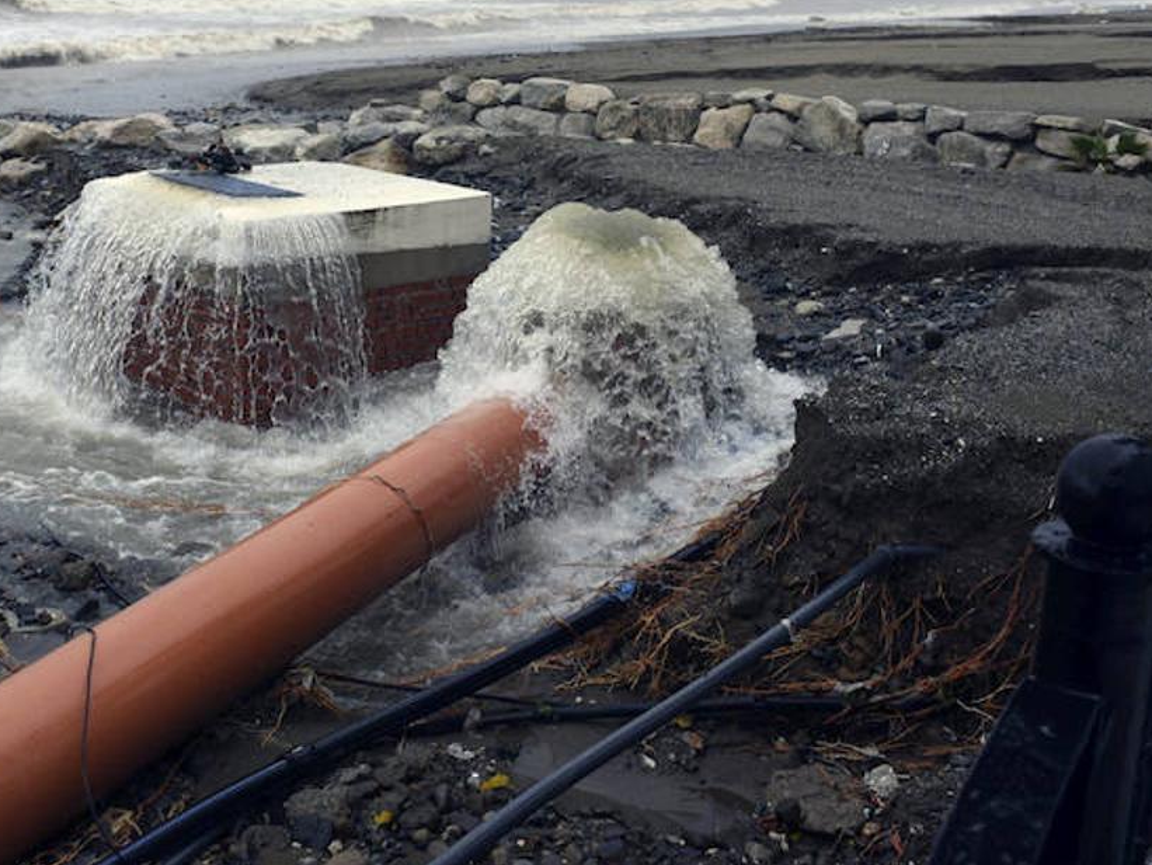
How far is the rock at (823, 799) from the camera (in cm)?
376.4
